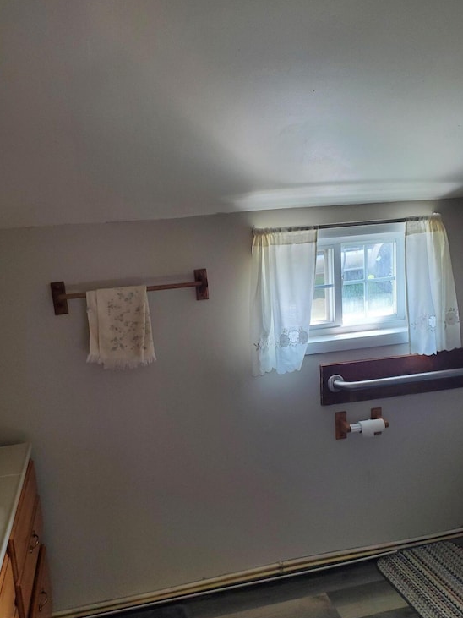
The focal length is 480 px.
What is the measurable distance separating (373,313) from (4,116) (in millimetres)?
1648

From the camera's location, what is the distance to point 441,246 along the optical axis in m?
2.06

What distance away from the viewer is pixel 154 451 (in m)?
1.99

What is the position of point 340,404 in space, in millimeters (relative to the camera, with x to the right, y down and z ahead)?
(487, 429, 2138)

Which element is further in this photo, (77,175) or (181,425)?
(181,425)

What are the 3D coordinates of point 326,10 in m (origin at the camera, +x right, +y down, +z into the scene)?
(0.22, -0.70, 1.13)

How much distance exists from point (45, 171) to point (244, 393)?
3.78ft

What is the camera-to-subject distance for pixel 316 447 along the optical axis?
2154mm

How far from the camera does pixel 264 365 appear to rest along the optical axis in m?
1.97

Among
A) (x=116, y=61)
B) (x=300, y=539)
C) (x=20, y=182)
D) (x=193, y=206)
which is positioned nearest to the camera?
(x=116, y=61)

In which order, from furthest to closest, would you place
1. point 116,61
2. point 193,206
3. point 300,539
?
point 300,539 > point 193,206 > point 116,61

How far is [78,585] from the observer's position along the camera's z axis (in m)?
1.98

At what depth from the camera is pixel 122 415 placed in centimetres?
194

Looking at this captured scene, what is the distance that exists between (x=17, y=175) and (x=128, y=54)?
1.83 feet

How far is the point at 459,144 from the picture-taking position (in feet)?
5.66

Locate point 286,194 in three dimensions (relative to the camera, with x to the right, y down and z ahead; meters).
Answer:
(0.22, -0.44, 1.87)

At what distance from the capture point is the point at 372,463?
2.22 meters

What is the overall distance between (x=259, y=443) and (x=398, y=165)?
1269 mm

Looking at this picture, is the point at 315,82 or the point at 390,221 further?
the point at 390,221

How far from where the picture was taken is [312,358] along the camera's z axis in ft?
6.85

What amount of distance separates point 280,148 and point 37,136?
741 mm

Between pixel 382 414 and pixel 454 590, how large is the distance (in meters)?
0.77

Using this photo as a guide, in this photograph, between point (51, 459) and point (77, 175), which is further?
point (51, 459)
